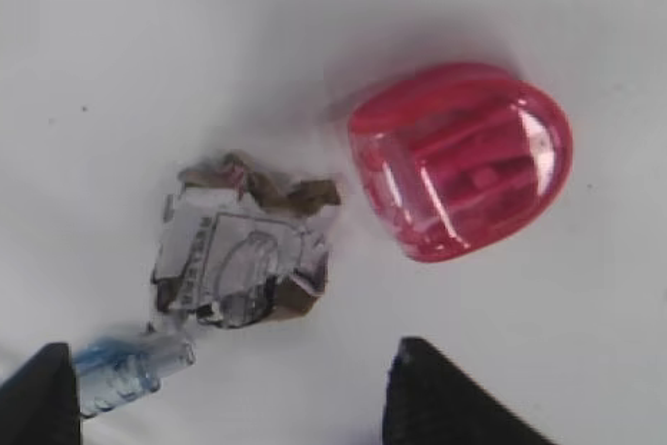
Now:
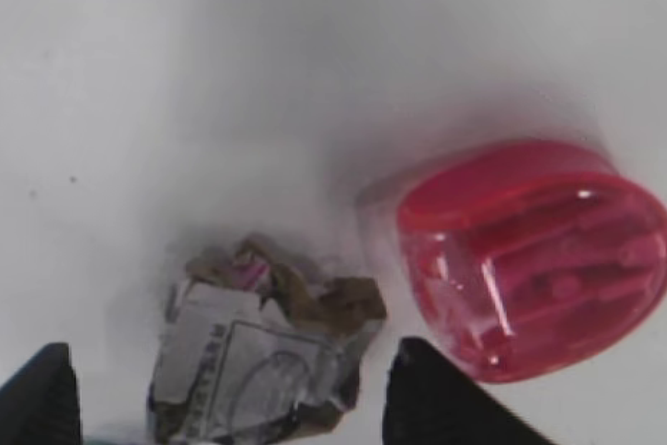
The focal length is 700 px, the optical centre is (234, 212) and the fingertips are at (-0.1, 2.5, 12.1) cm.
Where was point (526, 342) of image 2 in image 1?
[457, 226]
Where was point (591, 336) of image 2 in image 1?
[508, 218]
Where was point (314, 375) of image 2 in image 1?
[282, 249]
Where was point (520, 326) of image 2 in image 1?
[451, 214]
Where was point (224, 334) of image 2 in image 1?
[210, 223]
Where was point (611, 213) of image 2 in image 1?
[515, 113]
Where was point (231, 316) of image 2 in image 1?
[216, 210]
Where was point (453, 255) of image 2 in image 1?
[394, 156]
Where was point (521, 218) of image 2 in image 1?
[445, 121]
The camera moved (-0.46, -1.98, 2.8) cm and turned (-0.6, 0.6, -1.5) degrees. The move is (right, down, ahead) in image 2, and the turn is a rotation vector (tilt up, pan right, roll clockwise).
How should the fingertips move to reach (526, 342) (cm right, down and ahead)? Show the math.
Same point in image 1: (457, 226)
Lens distortion: small
Without the rotation = (457, 226) rotated by (0.6, -0.6, 1.5) degrees = (449, 224)
Disparity in y = 224 - 342 = -118 px
Pixels from centre = 224 - 212 = 12 px
Depth = (focal length · move down - pixels from centre · move ahead) / disparity = (700 · (-1.98) - 12 · 2.8) / (-118) = (-1386 - 33.6) / (-118) = -1419.6 / (-118) = 12.0 cm
Right of the camera = (x - centre x) · depth / focal length = (526 - 234) · 12.0 / 700 = 5.0 cm
Down from the camera = (y - centre y) · depth / focal length = (342 - 212) · 12.0 / 700 = 2.2 cm
Offset = (right, down, depth) - fingertips = (5.0, 2.2, 12.0) - (-0.1, 2.5, 12.1) = (5.1, -0.3, -0.1) cm
Between the fingers? no
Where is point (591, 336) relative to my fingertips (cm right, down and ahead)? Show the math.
Same point in image 1: (508, 218)
Lens distortion: small
Without the rotation = (508, 218) rotated by (0.6, -0.6, 1.5) degrees = (499, 218)
Disparity in y = 218 - 336 = -118 px
Pixels from centre = 218 - 212 = 6 px
Depth = (focal length · move down - pixels from centre · move ahead) / disparity = (700 · (-1.98) - 6 · 2.8) / (-118) = (-1386 - 16.8) / (-118) = -1402.8 / (-118) = 11.9 cm
Right of the camera = (x - centre x) · depth / focal length = (591 - 234) · 11.9 / 700 = 6.1 cm
Down from the camera = (y - centre y) · depth / focal length = (336 - 212) · 11.9 / 700 = 2.1 cm
Offset = (right, down, depth) - fingertips = (6.1, 2.1, 11.9) - (-0.1, 2.5, 12.1) = (6.2, -0.4, -0.2) cm
Between the fingers? no
